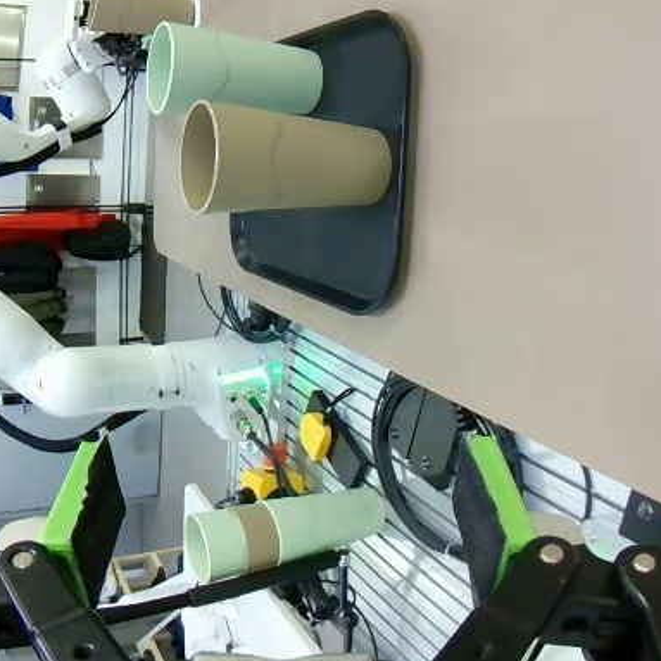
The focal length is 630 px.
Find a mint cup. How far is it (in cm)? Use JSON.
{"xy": [233, 68], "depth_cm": 53.9}
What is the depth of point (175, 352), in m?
0.997
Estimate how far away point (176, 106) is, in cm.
53.5
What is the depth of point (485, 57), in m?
0.400
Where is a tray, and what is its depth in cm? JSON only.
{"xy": [363, 263], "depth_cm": 54.6}
